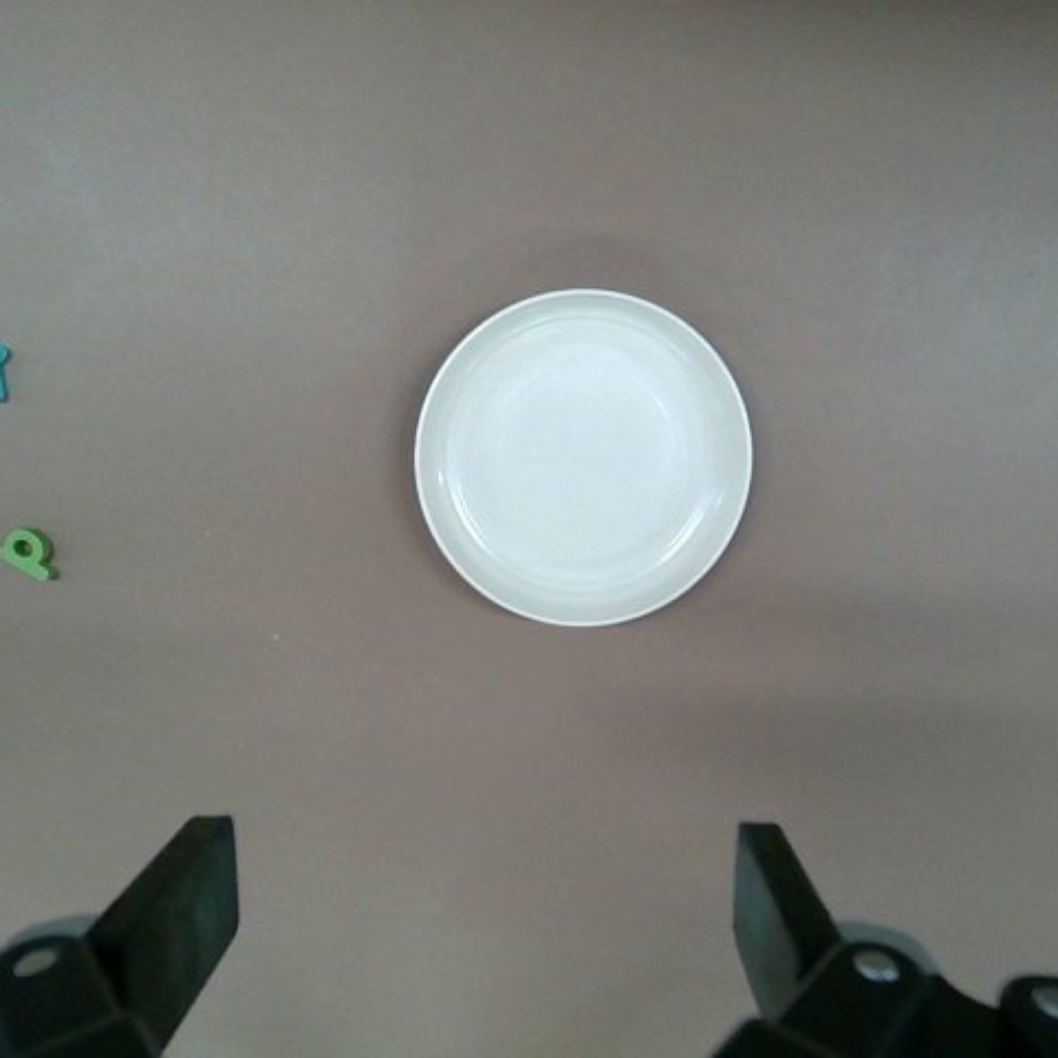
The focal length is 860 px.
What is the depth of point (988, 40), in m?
0.489
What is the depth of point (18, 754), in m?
0.550
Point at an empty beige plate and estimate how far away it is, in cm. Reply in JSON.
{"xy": [585, 457], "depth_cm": 52.0}
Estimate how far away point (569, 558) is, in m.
0.529
